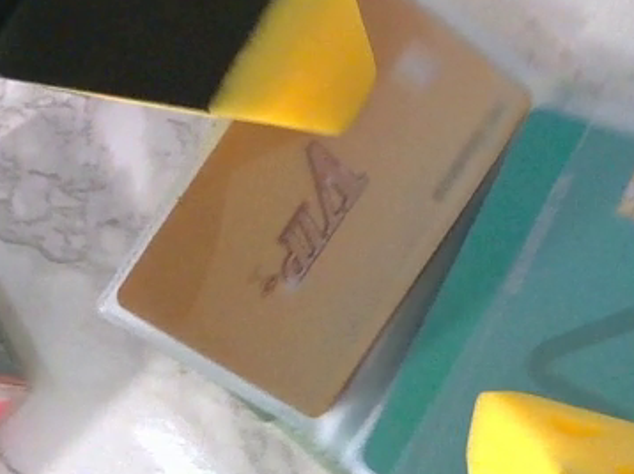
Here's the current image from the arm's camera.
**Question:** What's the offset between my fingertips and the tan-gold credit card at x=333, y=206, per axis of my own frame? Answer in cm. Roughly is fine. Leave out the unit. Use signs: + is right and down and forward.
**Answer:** (2, 0, 6)

